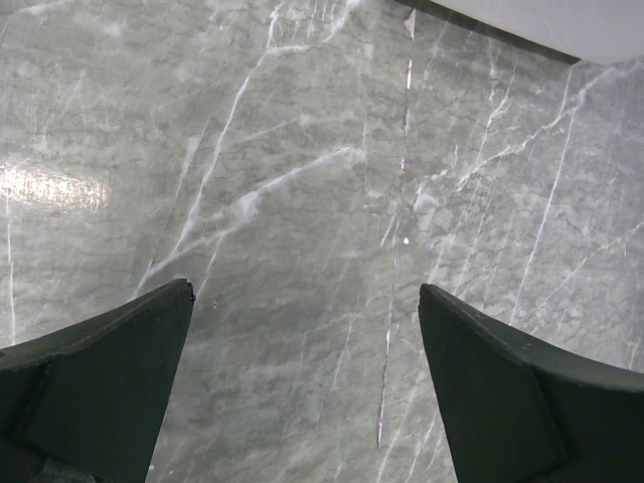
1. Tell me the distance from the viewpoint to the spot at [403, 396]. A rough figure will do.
285 millimeters.
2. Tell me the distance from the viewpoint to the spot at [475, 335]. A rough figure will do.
95 millimeters.
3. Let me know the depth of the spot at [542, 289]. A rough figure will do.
369 millimeters.
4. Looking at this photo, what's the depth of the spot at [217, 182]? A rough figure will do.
221 millimeters.
